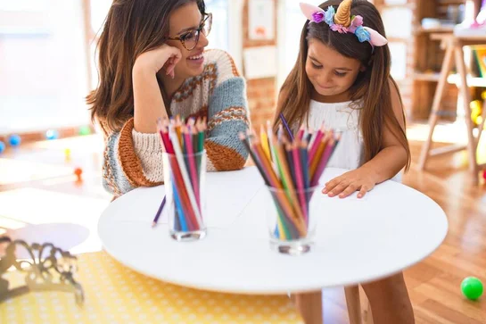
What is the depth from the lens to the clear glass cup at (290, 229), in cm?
71.9
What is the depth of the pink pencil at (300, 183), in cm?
68.4
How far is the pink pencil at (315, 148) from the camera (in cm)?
69.1
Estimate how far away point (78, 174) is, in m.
2.88
